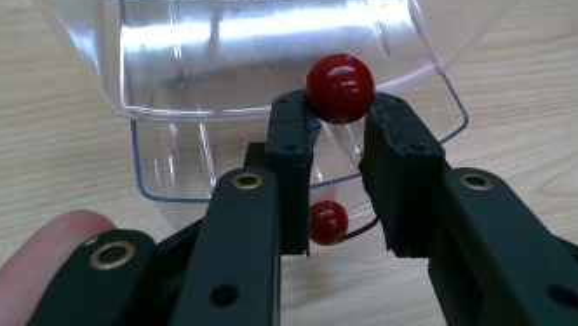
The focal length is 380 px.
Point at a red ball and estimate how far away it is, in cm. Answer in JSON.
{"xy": [338, 79], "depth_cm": 10.1}
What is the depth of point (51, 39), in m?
0.253
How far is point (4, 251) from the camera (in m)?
0.159
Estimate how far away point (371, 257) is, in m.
0.169
